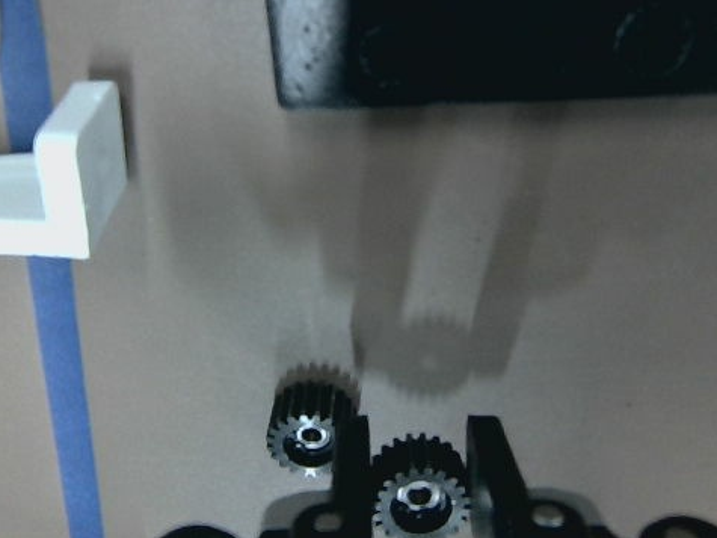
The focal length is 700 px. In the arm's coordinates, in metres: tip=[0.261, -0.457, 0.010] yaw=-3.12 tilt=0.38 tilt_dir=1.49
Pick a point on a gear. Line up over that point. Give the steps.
Gear: pixel (415, 505)
Where the gripper would land: (417, 458)
Gap right in the picture ≈ -0.001 m
Gap up in the picture ≈ 0.001 m
Picture right, in the arm's axes = (cos(yaw), sin(yaw)) = (cos(-3.12), sin(-3.12)) = (-1.000, -0.022)
Picture up, in the arm's axes = (-sin(yaw), cos(yaw)) = (0.022, -1.000)
Move = gap right × picture right + gap up × picture up = -0.001 × (-1.000, -0.022) + 0.001 × (0.022, -1.000) = (0.001, -0.001) m
Target = tip + move = (0.261, -0.457) + (0.001, -0.001) = (0.262, -0.458) m
Distance to move = √(0.001² + (-0.001)²) = 0.001 m
Lined up before moving (within 0.02 m)? 0.001 < 0.02, so yes
